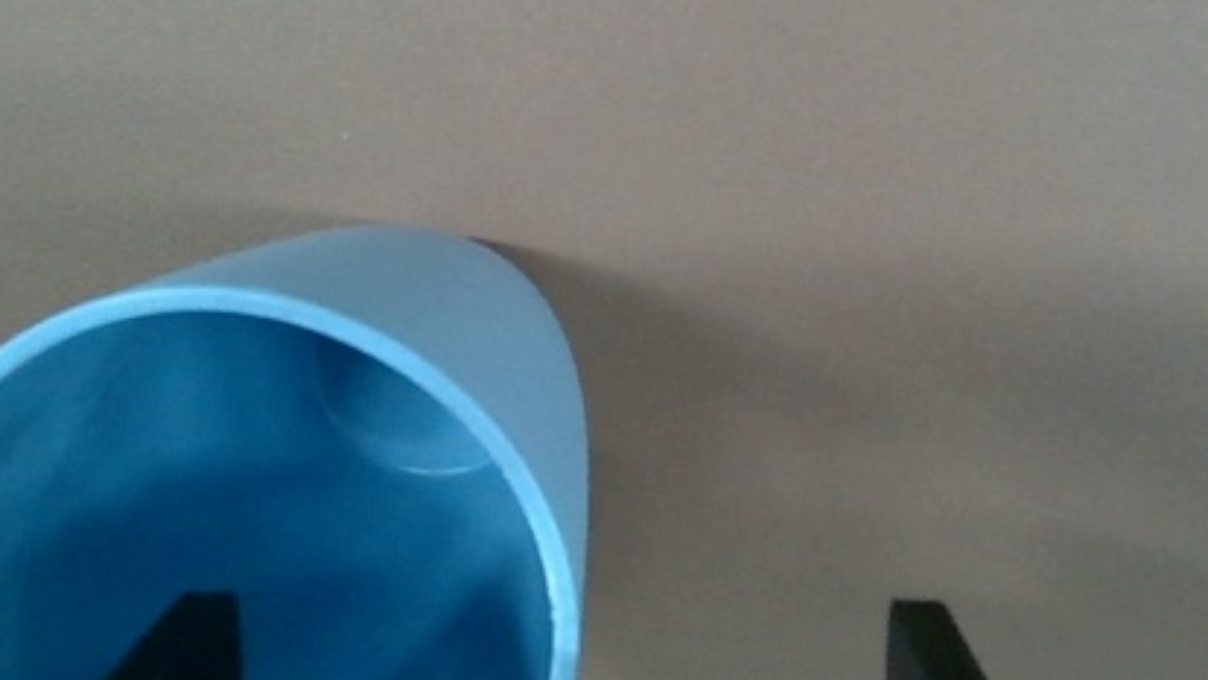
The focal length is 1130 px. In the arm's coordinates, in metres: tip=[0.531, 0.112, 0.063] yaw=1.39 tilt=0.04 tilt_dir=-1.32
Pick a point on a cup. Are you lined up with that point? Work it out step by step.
Cup: pixel (264, 535)
Spot straight below the gripper: (574, 628)
Gap right in the picture ≈ -0.056 m
Gap up in the picture ≈ 0.001 m
Picture right, in the arm's axes = (cos(yaw), sin(yaw)) = (cos(1.39), sin(1.39)) = (0.180, 0.984)
Picture up, in the arm's axes = (-sin(yaw), cos(yaw)) = (-0.984, 0.180)
Move = gap right * picture right + gap up * picture up = -0.056 * (0.180, 0.984) + 0.001 * (-0.984, 0.180) = (-0.011, -0.055) m
Goal = tip + move = (0.531, 0.112) + (-0.011, -0.055) = (0.520, 0.057) m
Length of the move = sqrt((-0.011)^2 + (-0.055)^2) = 0.056 m
Lined up (within 0.02 m)? 0.056 >= 0.02, so no
